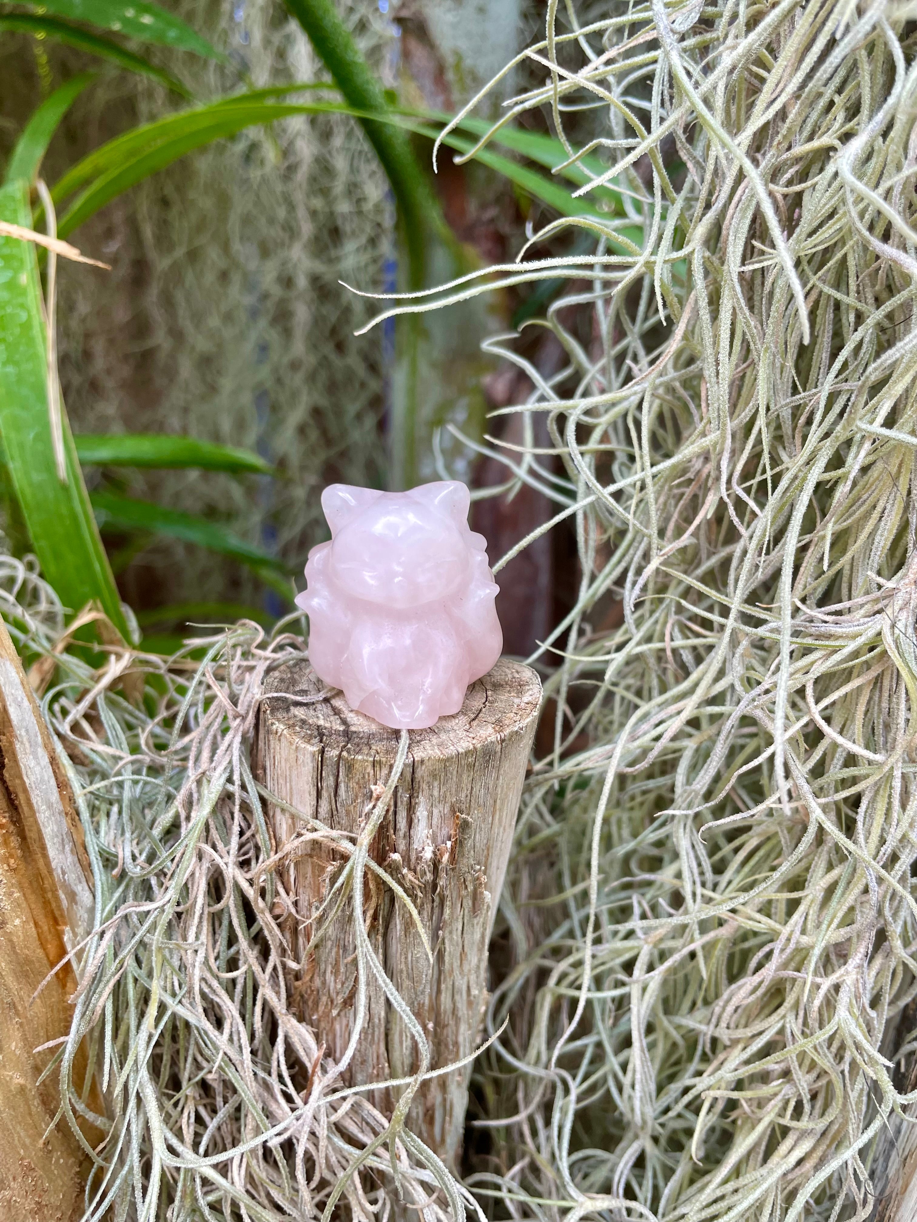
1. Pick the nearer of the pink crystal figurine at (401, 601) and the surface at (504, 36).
the pink crystal figurine at (401, 601)
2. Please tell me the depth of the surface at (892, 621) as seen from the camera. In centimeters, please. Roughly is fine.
21 centimeters
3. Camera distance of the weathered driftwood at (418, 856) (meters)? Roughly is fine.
0.22 meters
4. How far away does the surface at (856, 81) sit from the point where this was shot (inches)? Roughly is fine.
8 inches
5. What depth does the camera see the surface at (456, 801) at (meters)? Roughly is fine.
0.22 meters
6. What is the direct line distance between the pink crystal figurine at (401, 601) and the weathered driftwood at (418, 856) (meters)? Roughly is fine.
0.04 meters
